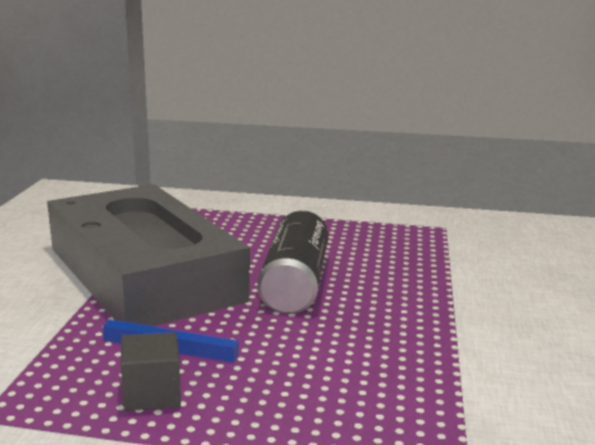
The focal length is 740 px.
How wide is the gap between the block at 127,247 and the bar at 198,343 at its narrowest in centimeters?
0.5 cm.
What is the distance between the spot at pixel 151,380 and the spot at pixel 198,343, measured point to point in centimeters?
7.9 cm.
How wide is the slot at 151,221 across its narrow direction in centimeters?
5.3 cm.
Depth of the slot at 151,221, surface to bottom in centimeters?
1.5 cm.
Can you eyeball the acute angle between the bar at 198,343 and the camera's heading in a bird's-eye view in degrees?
77 degrees.
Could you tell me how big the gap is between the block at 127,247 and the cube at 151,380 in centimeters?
7.4 cm.
